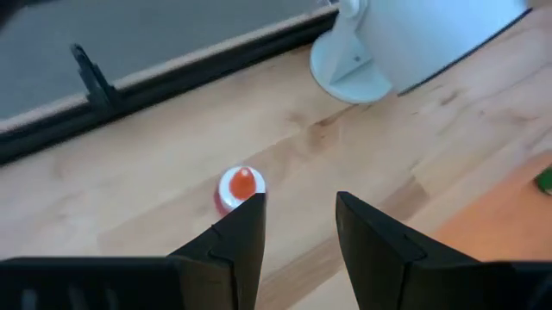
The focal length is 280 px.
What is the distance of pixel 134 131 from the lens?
0.28 meters

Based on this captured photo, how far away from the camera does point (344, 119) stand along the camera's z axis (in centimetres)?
31.6

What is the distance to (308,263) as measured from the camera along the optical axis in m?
0.25

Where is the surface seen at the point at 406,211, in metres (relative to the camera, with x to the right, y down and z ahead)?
(0.132, 0.055, 0.285)

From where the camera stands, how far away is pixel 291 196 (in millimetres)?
275

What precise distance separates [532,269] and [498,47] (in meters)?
0.50

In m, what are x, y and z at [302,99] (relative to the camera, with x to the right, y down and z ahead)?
(0.028, -0.066, 0.318)

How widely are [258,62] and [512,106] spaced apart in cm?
33.6

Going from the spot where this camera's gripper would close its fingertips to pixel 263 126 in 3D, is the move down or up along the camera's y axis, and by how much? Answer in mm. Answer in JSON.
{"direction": "up", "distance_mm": 53}

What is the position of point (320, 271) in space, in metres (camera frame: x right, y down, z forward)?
(0.038, 0.103, 0.251)

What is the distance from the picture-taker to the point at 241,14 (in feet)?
1.14

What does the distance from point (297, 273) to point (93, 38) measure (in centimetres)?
32.8

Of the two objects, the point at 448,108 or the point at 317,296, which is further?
the point at 448,108

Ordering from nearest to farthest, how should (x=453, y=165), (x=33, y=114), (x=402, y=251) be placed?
(x=402, y=251), (x=33, y=114), (x=453, y=165)

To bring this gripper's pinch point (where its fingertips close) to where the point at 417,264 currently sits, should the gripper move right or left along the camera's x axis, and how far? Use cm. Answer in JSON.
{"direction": "right", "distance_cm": 1.8}

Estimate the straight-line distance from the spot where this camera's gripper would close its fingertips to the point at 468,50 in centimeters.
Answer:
17.9

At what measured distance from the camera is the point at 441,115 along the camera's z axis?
0.34m

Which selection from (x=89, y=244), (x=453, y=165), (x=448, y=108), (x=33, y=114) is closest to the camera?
(x=89, y=244)

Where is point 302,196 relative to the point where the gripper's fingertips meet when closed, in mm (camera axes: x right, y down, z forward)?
(14, 20, 167)

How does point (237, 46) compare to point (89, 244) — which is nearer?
point (89, 244)

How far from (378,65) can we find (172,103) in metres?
0.21

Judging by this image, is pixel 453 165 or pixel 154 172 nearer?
pixel 154 172

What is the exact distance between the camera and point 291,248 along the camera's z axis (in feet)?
0.84

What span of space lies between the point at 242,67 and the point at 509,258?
0.35 metres

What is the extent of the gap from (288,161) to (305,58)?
0.14 meters

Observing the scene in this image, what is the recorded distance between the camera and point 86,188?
25.2cm

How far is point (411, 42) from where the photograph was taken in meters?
0.21
